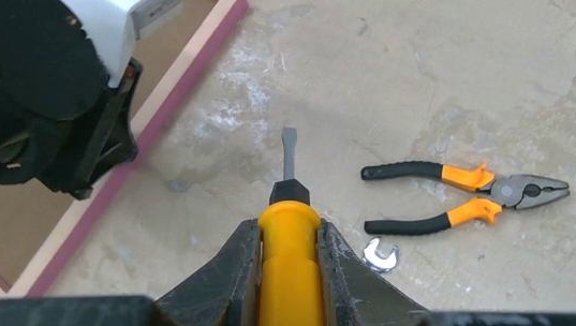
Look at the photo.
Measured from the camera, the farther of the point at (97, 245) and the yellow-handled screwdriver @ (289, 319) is the point at (97, 245).
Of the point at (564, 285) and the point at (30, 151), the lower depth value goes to the point at (30, 151).
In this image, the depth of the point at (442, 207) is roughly 342 mm.
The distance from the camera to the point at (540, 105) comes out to 347 mm.
